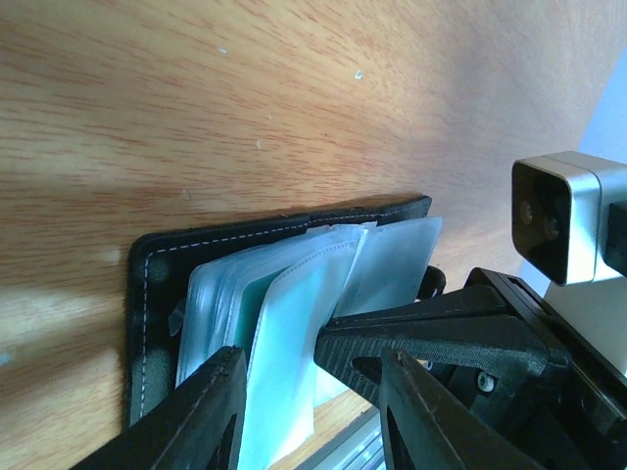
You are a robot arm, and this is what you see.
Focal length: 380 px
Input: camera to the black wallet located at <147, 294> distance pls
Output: Around 3.4 inches.
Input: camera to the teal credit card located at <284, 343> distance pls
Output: Around 4.9 inches.
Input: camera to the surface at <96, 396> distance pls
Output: Around 3.6 inches.
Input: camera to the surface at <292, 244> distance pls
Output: Around 4.6 inches.
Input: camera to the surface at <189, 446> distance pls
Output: Around 2.4 inches.
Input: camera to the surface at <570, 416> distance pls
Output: Around 5.1 inches.
